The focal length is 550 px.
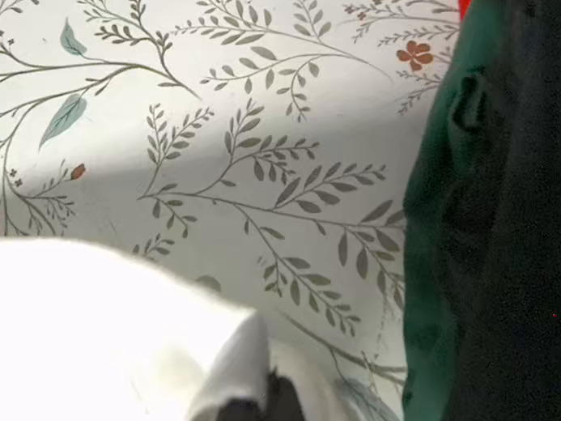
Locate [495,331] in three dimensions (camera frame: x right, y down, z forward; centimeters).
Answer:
(5.4, 2.7, 14.8)

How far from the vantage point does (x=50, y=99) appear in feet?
0.923

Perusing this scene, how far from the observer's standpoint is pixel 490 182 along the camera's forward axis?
0.510 ft

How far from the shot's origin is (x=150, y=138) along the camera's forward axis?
0.863 ft

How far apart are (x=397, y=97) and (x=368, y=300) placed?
0.083 metres

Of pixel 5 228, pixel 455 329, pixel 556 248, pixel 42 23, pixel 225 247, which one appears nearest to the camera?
pixel 556 248

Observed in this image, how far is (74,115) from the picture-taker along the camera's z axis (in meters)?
0.276

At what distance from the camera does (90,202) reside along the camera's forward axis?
0.261 m

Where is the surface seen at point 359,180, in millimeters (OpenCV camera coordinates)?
(33, -14, 237)

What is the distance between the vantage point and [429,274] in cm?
19.1

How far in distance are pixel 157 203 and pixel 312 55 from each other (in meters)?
0.098

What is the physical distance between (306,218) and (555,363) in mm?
115

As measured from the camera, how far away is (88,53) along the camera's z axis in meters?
0.284

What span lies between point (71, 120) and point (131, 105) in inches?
1.31

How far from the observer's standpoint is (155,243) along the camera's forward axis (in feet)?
0.819

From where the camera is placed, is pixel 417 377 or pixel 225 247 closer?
pixel 417 377

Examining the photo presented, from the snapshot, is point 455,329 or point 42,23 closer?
point 455,329

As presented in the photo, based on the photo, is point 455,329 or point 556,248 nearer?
point 556,248

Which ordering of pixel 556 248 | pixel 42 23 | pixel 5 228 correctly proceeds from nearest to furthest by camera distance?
pixel 556 248
pixel 5 228
pixel 42 23

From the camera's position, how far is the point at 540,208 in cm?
14.4

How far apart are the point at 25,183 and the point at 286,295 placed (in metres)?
0.143

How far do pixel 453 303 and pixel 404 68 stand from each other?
0.114m

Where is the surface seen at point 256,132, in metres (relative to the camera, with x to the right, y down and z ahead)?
(-0.012, -0.035, 0.252)
